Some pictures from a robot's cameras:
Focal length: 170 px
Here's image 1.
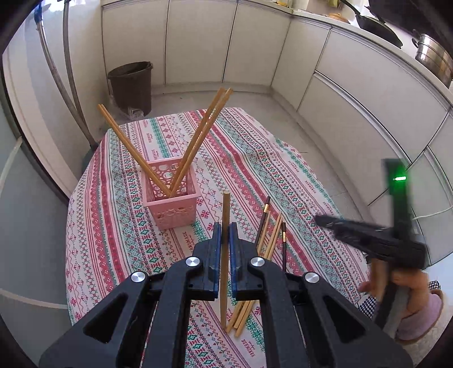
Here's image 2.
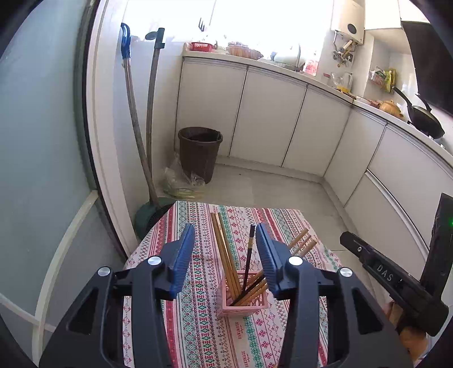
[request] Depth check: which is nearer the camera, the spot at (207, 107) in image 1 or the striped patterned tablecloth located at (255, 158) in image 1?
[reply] The striped patterned tablecloth located at (255, 158) in image 1
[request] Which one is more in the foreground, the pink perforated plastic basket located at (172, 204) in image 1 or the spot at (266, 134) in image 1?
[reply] The pink perforated plastic basket located at (172, 204) in image 1
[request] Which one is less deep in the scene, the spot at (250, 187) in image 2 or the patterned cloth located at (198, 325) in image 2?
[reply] The patterned cloth located at (198, 325) in image 2
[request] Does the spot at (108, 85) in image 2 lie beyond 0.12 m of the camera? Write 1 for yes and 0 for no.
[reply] 1
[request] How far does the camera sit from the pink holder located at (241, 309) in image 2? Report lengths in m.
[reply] Approximately 0.229 m
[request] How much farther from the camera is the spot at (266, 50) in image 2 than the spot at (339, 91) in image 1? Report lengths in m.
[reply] 0.562 m
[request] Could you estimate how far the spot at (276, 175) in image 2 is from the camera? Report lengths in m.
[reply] Approximately 1.309 m
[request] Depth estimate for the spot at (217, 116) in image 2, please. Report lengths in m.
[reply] Approximately 1.061 m
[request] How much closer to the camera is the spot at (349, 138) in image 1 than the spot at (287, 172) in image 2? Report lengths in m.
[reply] 0.610 m
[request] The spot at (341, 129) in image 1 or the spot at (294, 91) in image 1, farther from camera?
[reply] The spot at (294, 91) in image 1
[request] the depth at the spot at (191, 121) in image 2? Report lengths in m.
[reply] Approximately 1.085 m
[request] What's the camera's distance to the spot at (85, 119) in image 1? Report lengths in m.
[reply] Approximately 0.571 m
